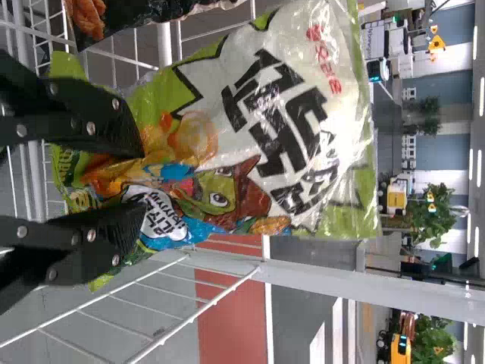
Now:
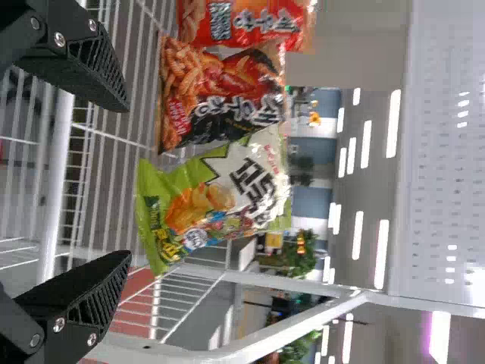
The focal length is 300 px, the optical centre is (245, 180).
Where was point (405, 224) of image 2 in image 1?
out of view
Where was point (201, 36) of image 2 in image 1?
out of view
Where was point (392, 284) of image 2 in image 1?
out of view
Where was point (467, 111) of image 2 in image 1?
out of view
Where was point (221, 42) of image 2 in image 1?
out of view
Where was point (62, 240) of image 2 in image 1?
hidden
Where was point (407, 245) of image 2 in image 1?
out of view
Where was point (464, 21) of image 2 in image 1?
out of view
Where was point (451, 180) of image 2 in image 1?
out of view
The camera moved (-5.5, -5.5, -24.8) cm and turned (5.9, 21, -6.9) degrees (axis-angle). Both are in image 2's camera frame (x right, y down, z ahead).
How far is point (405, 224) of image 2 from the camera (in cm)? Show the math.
In image 1: out of view, so can't triangulate
Depth by eye: about 43.3 cm
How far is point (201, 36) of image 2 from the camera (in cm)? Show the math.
In image 1: out of view, so can't triangulate
Depth by eye: about 44.7 cm
